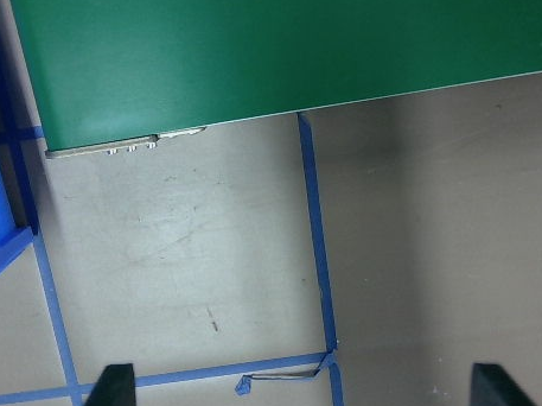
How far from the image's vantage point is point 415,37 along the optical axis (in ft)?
1.205

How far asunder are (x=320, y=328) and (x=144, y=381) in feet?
0.556

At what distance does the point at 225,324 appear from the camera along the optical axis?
1.635 ft

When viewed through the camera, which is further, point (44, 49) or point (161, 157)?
point (161, 157)

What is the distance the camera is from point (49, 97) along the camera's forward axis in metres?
0.375

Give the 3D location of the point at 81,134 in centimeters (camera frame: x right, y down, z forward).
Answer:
(-13.3, -4.8, 38.2)

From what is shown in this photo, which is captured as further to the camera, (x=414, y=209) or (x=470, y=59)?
(x=414, y=209)

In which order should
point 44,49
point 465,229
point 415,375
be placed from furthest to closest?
1. point 415,375
2. point 465,229
3. point 44,49

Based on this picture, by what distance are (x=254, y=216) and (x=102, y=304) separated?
0.157 meters

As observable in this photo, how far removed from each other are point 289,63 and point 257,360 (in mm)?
276

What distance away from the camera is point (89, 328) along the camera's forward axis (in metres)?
0.497

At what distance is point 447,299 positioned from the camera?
1.628 feet

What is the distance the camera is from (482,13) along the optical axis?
0.364 metres

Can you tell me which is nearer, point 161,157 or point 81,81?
point 81,81

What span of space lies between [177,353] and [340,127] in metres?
0.250

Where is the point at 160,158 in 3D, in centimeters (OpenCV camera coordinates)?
(-9.2, -3.7, 45.7)

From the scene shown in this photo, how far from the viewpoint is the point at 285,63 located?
37.0 centimetres

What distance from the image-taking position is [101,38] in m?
0.365

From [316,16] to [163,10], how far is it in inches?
4.03

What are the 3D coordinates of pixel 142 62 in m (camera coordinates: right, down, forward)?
(-0.087, -0.096, 0.369)

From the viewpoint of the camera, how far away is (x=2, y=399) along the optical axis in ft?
1.685

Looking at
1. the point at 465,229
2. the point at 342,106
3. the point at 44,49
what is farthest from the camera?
the point at 465,229

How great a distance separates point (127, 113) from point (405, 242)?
0.258 meters
